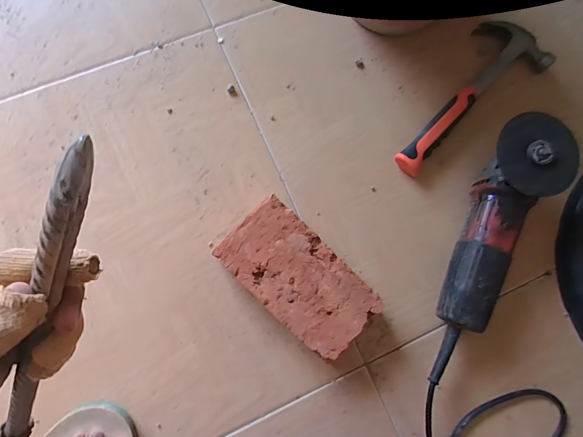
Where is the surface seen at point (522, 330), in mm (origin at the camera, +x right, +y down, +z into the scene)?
(303, 147, 478)

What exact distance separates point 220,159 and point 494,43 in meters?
0.419

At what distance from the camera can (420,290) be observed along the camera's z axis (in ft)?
1.565

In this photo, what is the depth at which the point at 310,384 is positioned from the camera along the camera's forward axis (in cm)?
45.1

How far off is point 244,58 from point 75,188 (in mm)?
410

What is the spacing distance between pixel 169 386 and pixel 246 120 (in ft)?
1.147

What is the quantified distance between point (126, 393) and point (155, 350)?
59 mm

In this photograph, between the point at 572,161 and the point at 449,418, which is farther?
the point at 449,418

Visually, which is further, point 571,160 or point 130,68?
point 130,68

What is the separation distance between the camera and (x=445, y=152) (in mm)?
507

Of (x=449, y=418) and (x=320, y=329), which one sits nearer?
(x=320, y=329)

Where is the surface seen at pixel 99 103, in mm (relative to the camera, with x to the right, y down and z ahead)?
(-253, -151, 482)

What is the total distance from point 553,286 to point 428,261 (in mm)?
167

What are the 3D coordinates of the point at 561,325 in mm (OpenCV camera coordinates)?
(366, 145, 493)

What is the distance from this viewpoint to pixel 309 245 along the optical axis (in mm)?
428

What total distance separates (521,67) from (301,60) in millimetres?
311

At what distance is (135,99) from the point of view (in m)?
0.486

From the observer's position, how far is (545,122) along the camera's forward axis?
1.345 feet

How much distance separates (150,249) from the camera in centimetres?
45.7

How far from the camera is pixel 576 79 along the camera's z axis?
0.516 meters

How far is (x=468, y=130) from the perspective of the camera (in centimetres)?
51.3
